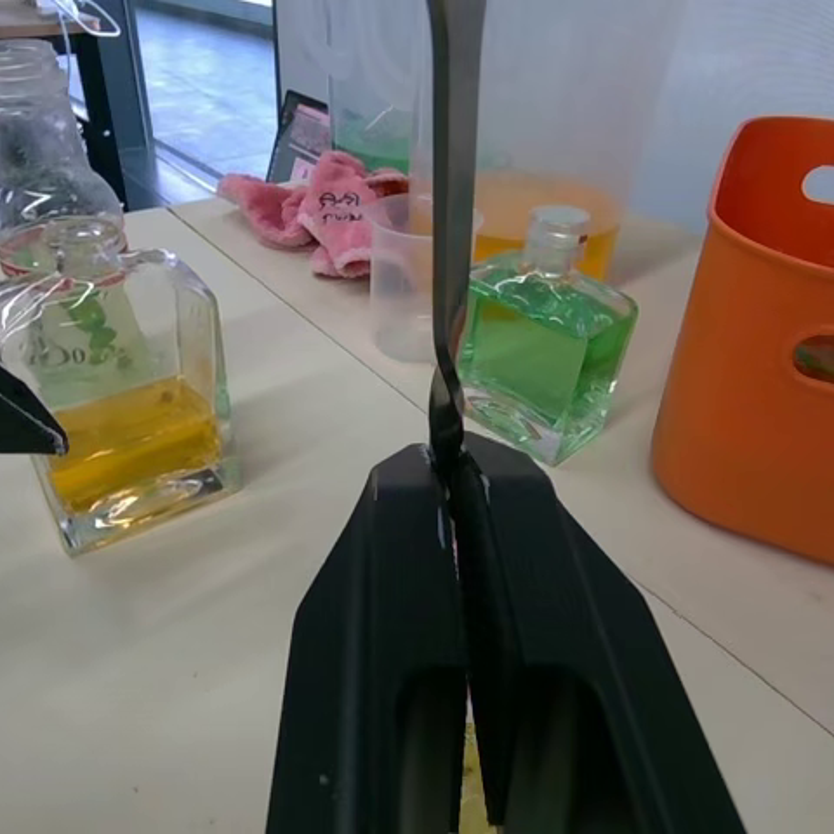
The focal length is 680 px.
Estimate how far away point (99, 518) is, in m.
0.309
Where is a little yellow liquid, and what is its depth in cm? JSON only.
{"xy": [145, 433], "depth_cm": 29.9}
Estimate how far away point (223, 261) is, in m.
0.568
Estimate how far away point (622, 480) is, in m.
0.374
